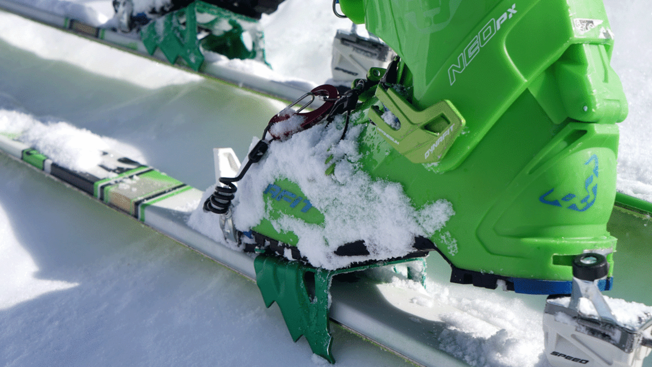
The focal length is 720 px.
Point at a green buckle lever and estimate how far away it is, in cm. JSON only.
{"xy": [417, 126], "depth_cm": 51.5}
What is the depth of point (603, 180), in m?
0.492
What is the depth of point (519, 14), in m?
0.470
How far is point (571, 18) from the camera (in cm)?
46.7
